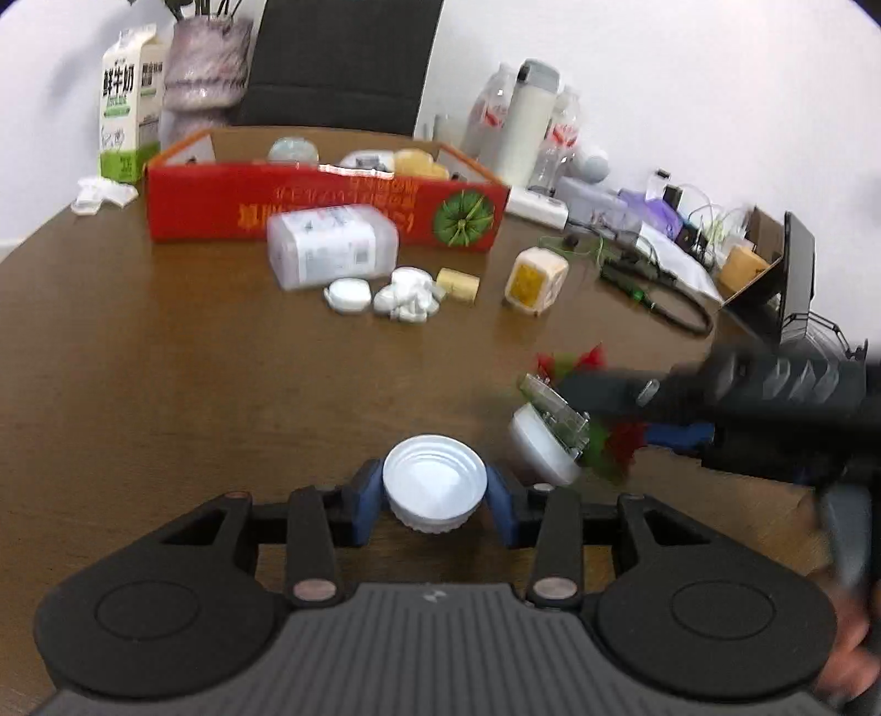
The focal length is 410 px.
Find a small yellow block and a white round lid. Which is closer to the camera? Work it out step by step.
Small yellow block: pixel (458, 284), depth ≈ 30.2 cm
White round lid: pixel (347, 295), depth ≈ 25.6 cm
Depths: 25.6 < 30.2
Closer to the camera: white round lid
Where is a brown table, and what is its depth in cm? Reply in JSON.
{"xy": [166, 358], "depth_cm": 19.4}
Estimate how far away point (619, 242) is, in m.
0.556
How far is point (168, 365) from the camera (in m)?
0.190
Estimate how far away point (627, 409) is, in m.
0.131
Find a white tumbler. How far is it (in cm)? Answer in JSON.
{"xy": [523, 121], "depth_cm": 51.5}
